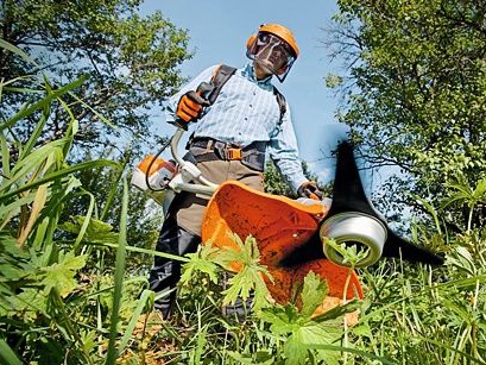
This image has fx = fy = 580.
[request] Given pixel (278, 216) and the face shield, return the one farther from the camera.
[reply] face shield
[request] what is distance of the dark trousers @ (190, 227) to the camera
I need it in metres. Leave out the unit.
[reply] 2.86
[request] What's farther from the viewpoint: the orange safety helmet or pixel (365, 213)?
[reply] orange safety helmet
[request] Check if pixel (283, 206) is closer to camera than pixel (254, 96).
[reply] yes
